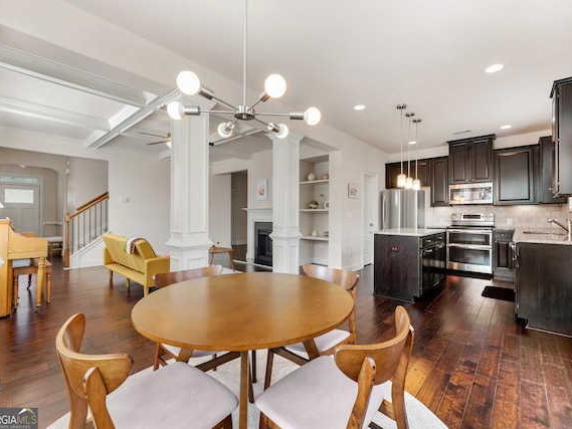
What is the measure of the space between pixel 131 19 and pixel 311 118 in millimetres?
1738

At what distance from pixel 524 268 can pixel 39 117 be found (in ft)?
22.9

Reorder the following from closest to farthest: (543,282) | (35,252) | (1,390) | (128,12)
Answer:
1. (1,390)
2. (128,12)
3. (543,282)
4. (35,252)

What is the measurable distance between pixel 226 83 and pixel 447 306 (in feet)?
12.4

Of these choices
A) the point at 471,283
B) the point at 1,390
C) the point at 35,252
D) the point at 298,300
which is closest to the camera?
the point at 298,300

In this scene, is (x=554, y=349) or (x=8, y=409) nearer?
(x=8, y=409)

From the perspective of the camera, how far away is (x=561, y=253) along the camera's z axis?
8.46 feet

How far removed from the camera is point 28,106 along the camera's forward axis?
4.30 metres

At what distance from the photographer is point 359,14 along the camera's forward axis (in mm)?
2148

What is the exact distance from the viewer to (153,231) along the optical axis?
720 centimetres

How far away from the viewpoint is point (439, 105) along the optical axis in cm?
385

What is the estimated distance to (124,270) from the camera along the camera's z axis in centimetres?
420

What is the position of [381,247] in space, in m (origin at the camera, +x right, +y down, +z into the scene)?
(1.37, 0.48, 3.91)

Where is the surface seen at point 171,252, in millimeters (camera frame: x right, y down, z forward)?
(-1233, 414, 3042)

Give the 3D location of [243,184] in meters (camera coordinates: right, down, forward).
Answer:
(-1.50, -1.08, 10.00)

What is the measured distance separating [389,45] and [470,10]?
648mm

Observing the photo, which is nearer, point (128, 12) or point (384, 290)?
point (128, 12)

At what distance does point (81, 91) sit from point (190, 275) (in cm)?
341

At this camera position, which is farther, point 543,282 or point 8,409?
point 543,282

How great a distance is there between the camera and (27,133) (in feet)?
18.1

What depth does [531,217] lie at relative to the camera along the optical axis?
5.04 metres

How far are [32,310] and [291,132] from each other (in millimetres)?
3842

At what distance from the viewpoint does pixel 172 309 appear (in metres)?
1.29
